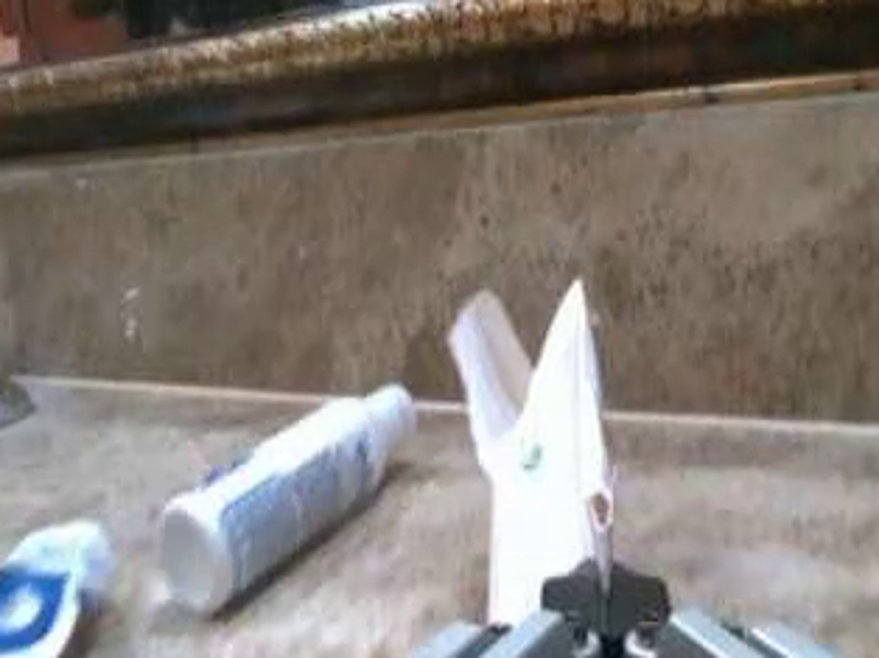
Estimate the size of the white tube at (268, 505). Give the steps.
Real size ≈ 13.6 cm
Edge pixels: (166, 574), (413, 410)
Size in pixels = sqrt((413 - 166)^2 + (574 - 410)^2) = 296 px
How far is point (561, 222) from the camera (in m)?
0.496
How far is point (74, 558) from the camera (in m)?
0.360
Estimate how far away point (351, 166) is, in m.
0.547
